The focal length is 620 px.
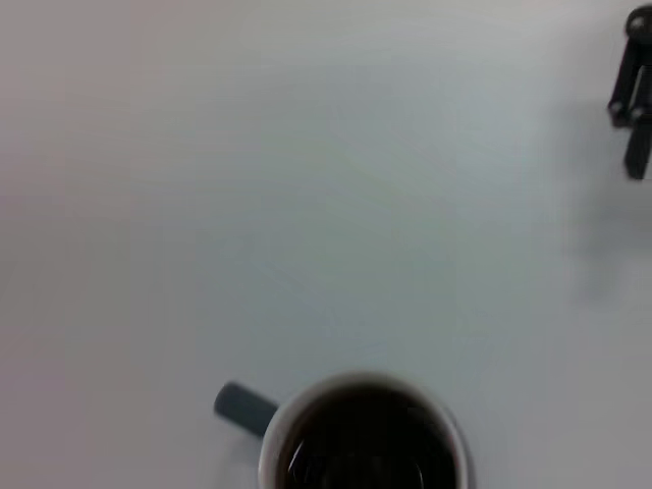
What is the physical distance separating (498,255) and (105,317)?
0.758 feet

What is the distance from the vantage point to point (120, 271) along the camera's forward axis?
0.38 metres

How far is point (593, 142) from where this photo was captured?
1.194ft

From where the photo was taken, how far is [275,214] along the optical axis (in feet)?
1.24

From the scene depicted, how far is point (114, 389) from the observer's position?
0.35 meters

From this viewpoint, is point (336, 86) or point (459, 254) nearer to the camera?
point (459, 254)

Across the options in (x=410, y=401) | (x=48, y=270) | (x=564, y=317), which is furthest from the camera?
(x=48, y=270)

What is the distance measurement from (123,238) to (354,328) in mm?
157

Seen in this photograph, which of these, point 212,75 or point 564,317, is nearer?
point 564,317

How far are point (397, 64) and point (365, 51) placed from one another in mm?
25

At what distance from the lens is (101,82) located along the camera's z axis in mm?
441

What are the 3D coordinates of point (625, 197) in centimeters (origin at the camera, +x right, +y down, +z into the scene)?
(17.0, -2.8, 34.9)

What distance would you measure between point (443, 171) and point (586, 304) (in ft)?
0.36

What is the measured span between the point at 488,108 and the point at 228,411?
9.30 inches

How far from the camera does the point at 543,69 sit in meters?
0.39

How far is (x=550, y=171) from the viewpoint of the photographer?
1.185ft

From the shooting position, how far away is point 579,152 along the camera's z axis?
0.36 meters

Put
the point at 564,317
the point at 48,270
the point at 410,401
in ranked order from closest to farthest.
1. the point at 410,401
2. the point at 564,317
3. the point at 48,270

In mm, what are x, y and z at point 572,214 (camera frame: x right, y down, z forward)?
(141, -18, 349)

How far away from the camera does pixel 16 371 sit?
0.37 m

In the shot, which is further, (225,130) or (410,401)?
(225,130)

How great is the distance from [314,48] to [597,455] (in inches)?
11.74

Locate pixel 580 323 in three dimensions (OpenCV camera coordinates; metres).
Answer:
(0.136, 0.040, 0.326)
